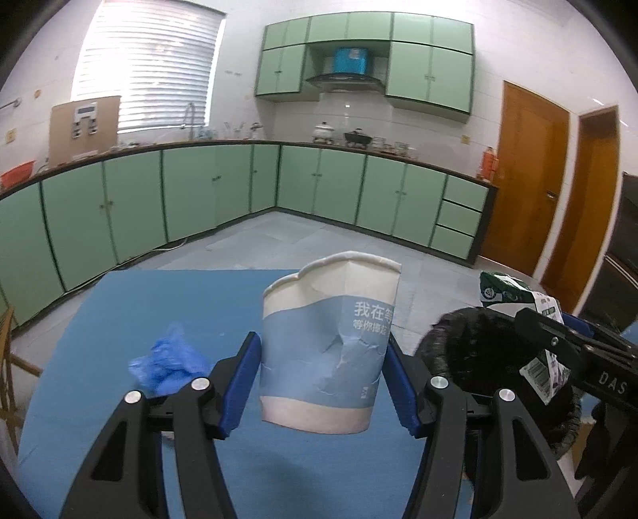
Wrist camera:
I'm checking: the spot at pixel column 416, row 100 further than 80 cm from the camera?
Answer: yes
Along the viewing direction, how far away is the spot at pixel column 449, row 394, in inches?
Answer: The depth is 2.5 in.
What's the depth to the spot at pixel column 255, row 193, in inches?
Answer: That's 87.4 in.
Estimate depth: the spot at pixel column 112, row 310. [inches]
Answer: 12.1 in.
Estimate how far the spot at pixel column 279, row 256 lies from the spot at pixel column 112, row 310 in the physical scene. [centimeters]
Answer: I'd say 138.0 cm.
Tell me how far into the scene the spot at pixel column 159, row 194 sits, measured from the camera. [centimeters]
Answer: Around 132.6 cm.
